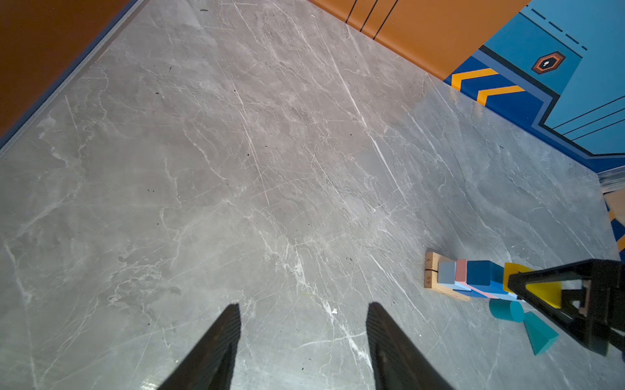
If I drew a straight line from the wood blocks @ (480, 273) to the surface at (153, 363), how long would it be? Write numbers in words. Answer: Thirty-eight centimetres
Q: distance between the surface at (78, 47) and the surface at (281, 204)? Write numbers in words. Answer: Thirty-two centimetres
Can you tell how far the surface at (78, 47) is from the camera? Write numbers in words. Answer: Twenty-eight centimetres
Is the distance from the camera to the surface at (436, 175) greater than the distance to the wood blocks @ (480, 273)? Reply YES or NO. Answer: YES
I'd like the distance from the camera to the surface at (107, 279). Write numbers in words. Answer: Twenty-three centimetres
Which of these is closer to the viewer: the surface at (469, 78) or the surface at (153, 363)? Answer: The surface at (153, 363)
